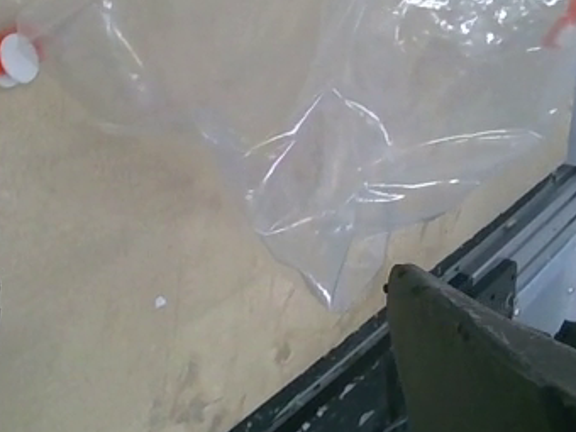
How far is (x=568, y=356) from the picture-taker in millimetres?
96

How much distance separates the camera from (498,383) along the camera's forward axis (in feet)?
0.310

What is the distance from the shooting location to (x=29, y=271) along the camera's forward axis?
234 mm

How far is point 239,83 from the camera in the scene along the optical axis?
0.968 ft

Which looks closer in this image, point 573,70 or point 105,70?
point 105,70

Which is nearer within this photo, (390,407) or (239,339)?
(239,339)

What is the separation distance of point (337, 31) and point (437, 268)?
235 mm

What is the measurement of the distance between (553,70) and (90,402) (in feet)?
1.607

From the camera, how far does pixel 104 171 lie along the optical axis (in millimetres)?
249

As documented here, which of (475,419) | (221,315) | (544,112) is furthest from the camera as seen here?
(544,112)

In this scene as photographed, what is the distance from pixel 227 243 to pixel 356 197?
106 mm

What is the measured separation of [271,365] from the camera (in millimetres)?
373

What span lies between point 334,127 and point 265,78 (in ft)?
0.212

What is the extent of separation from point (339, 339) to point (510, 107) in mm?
252

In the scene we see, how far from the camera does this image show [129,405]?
293mm

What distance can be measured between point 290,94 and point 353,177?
81mm

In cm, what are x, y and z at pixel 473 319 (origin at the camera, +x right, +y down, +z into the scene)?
(3.0, 1.6, 11.1)

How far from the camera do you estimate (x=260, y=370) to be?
0.365 metres

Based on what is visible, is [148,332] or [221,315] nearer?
[148,332]

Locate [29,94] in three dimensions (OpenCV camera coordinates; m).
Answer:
(-0.088, -0.042, 0.216)

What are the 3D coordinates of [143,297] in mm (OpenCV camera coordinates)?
(-63, 35, 282)

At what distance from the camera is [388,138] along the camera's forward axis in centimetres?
40.6

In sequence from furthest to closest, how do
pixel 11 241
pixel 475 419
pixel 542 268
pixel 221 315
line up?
pixel 542 268, pixel 221 315, pixel 11 241, pixel 475 419
